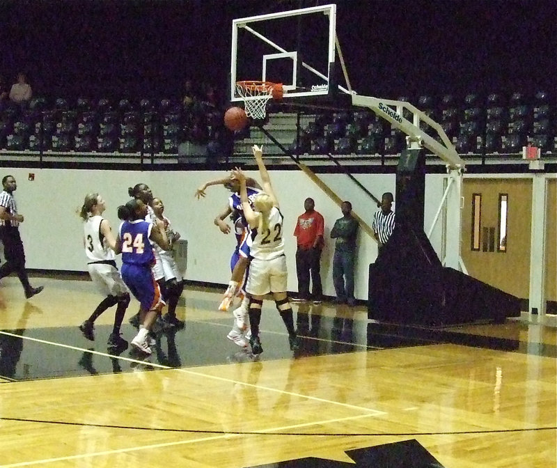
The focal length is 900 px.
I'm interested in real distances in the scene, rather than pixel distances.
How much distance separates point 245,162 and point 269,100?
21.1ft

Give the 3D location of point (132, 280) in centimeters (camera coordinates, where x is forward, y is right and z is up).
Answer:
(977, -158, -50)

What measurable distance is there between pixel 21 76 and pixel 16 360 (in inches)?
578

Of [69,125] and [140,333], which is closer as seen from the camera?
[140,333]

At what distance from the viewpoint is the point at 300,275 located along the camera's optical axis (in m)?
16.3

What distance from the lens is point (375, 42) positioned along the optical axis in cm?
2073

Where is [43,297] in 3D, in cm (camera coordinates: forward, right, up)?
(1538, -401, -109)

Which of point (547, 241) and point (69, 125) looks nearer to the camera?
point (547, 241)

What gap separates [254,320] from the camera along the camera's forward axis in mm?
9852

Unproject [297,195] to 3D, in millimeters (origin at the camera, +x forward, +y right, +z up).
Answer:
(16922, 359, 725)

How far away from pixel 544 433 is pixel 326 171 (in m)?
10.4

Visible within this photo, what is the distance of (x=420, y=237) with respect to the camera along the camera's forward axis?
12711 mm

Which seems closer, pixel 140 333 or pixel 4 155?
pixel 140 333

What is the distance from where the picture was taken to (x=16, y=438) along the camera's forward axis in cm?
605

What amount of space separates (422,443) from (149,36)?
1882 cm

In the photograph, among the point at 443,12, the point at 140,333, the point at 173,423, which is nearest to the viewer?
the point at 173,423

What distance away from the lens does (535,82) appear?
61.8 feet

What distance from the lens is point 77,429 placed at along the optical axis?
20.8 ft

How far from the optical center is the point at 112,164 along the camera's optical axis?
19.9m

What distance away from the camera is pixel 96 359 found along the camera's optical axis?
30.6ft

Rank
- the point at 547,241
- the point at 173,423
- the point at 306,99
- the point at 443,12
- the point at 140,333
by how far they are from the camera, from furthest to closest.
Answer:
1. the point at 443,12
2. the point at 547,241
3. the point at 306,99
4. the point at 140,333
5. the point at 173,423

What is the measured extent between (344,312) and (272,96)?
4.11 meters

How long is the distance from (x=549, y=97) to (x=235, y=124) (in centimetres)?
813
